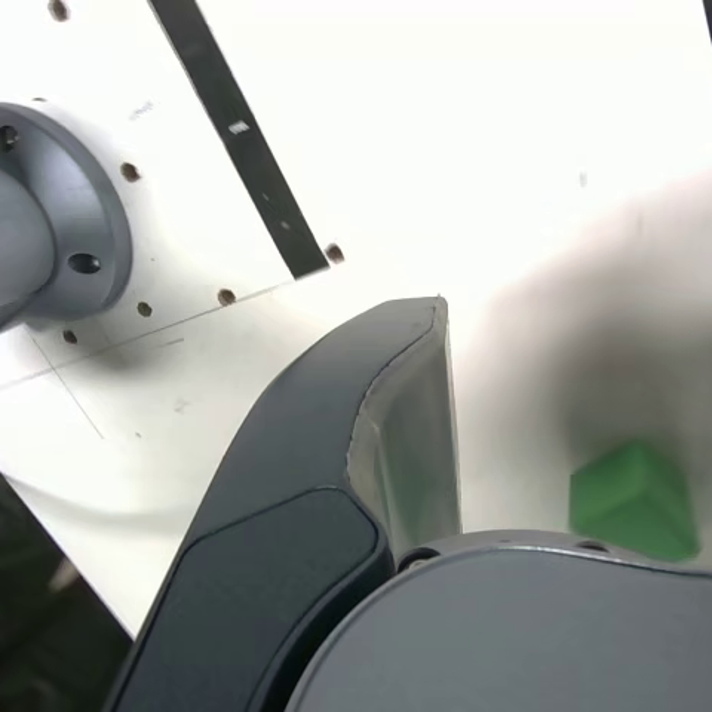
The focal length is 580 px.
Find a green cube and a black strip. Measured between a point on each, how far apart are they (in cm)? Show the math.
Green cube: at (631, 503), depth ≈ 24.0 cm
Black strip: at (186, 28), depth ≈ 23.1 cm
Difference across the image ≈ 26.5 cm
Depth difference = 24.0 - 23.1 = 0.9 cm
Distance = √(difference across the image² + depth difference²) = √(26.5² + 0.9²) = 26.5 cm
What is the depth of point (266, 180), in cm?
25.2
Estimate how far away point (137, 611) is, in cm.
43.1
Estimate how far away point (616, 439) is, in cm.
26.9
